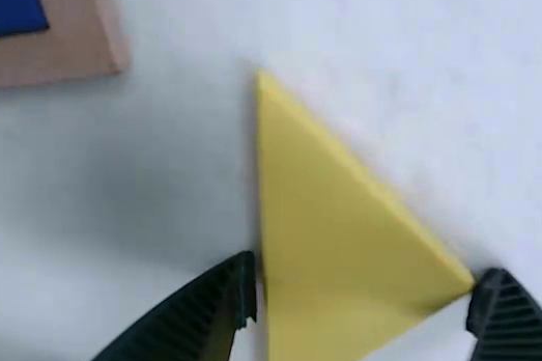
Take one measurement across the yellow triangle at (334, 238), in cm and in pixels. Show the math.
Physical size ≈ 3.9 cm
Endpoints: (262, 242), (429, 234)
Size in pixels = √((429 − 262)² + (242 − 234)²) = 167 px
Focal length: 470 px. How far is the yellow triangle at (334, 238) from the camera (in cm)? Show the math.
Distance = focal length × physical size / size in pixels = 470 × 3.9 / 167 = 11.0 cm
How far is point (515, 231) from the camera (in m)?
0.104
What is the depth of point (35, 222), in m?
0.117
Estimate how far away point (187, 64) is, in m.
0.094
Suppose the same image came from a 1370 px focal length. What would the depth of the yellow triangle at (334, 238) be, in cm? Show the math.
Distance = focal length × physical size / size in pixels = 1370 × 3.9 / 167 = 32.0 cm
